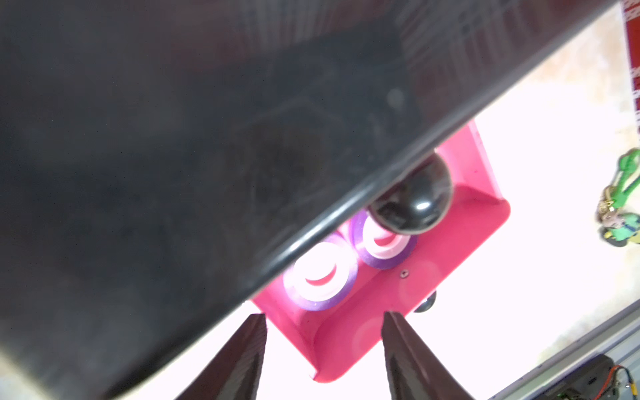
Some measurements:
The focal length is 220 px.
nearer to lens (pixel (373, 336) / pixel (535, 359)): pixel (373, 336)
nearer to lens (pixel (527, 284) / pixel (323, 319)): pixel (323, 319)
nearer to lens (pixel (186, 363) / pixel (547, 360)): pixel (186, 363)
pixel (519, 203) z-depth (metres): 0.276
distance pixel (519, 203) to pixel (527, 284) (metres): 0.102
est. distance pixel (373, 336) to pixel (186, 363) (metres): 0.188
